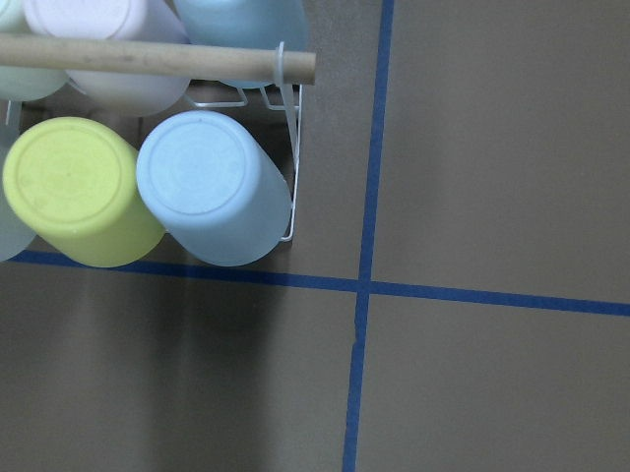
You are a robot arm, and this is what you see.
the blue cup @ (212, 187) breadth (cm):
5.9
distance camera to the yellow cup @ (74, 187) (cm):
20.8
